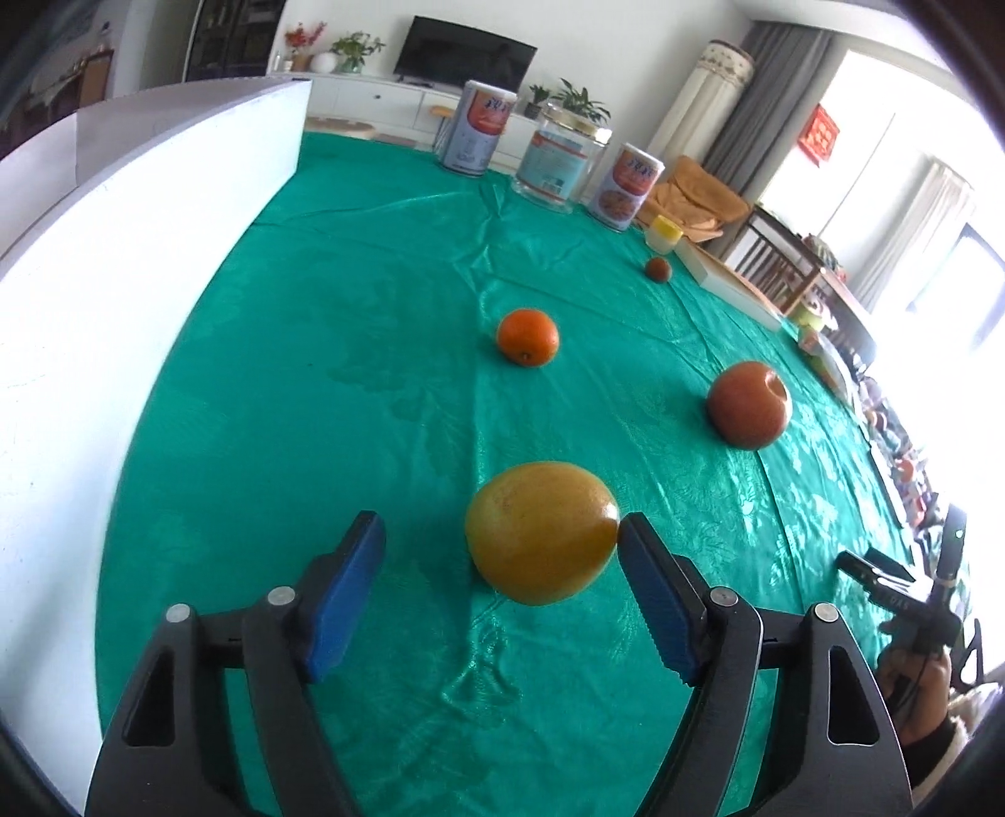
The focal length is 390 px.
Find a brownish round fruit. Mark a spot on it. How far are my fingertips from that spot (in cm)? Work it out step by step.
Where the fingertips would meet: at (497, 518), depth ~ 13.1 cm
Brownish round fruit: at (539, 526), depth ~ 11.0 cm
Forward = object depth - fingertip depth = 11.0 - 13.1 = -2.1 cm
Right of the fingertips ~ 1.2 cm
Down from the fingertips ~ -0.3 cm
Distance = sqrt(forward**2 + right**2 + down**2) = sqrt((-2.1)**2 + 1.2**2 + (-0.3)**2) = 2.4 cm
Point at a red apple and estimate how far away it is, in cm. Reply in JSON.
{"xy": [748, 404], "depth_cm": 23.3}
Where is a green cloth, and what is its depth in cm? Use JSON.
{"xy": [336, 376], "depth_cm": 17.0}
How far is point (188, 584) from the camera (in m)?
0.093
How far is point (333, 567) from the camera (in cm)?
8.3
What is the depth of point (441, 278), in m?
0.249
